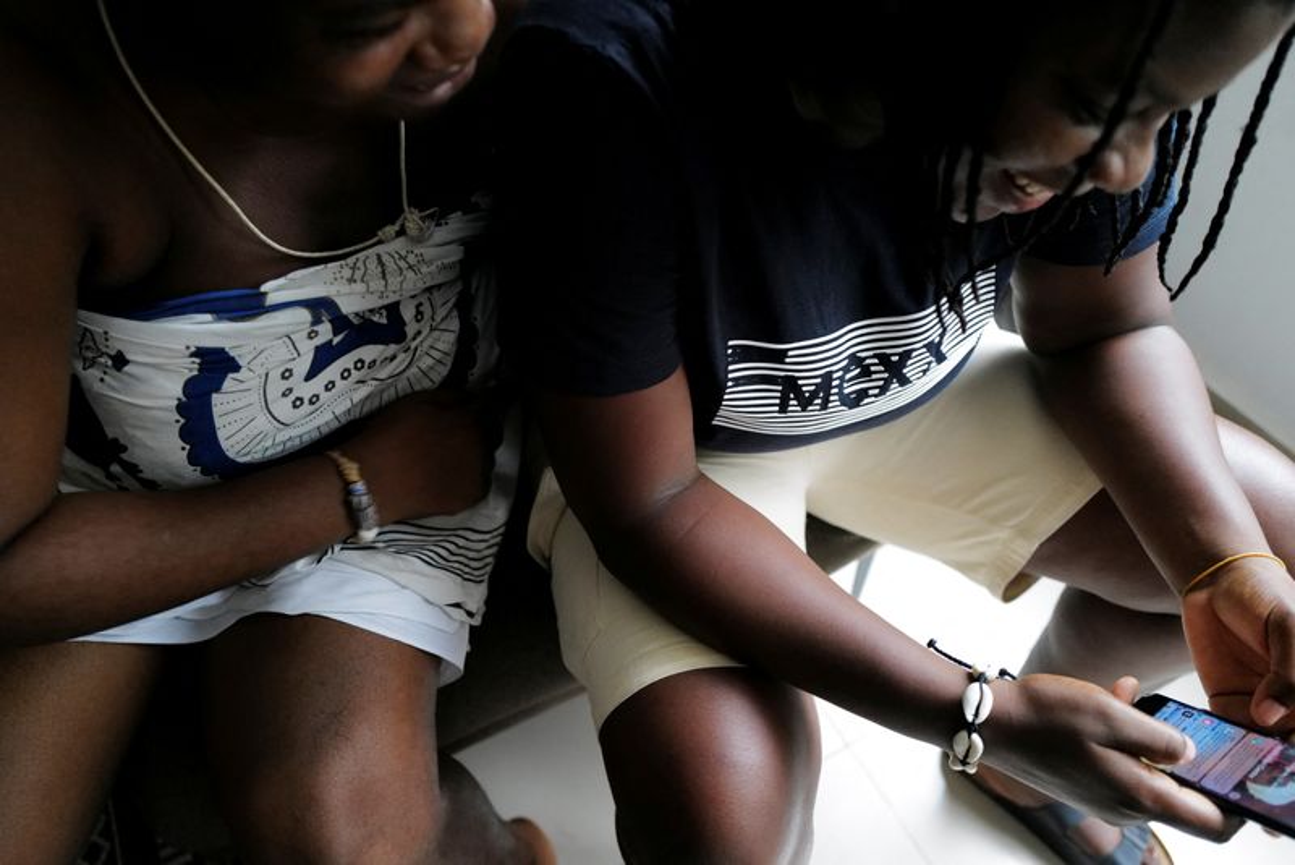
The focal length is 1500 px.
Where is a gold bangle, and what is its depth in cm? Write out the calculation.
Pixel: (1222, 566)
Endpoints: (1179, 590), (1269, 553)
Span in pixels = sqrt((1269 - 1179)**2 + (590 - 553)**2) = 97 px
Physical span ~ 5.9 cm
Depth = focal length * physical span / span in pixels = 1500 * 5.9 / 97 = 91.2 cm
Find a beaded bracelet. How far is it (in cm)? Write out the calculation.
Pixel: (972, 711)
Endpoints: (968, 773), (973, 664)
Span in pixels = sqrt((973 - 968)**2 + (773 - 664)**2) = 109 px
Physical span ~ 6.2 cm
Depth = focal length * physical span / span in pixels = 1500 * 6.2 / 109 = 85.3 cm
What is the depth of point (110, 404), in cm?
81.4
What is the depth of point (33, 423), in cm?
73.9
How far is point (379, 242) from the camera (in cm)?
82.5
